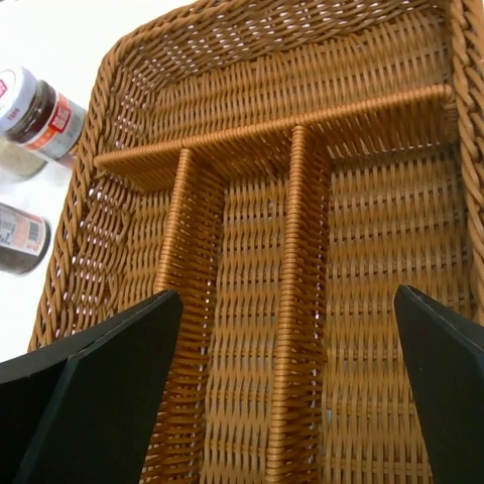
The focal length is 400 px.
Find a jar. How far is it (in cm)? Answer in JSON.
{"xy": [19, 106], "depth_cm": 31.4}
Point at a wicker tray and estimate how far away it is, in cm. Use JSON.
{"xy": [270, 135], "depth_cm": 24.6}
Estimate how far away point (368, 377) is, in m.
0.224
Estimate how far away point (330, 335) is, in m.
0.241
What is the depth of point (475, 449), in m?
0.081
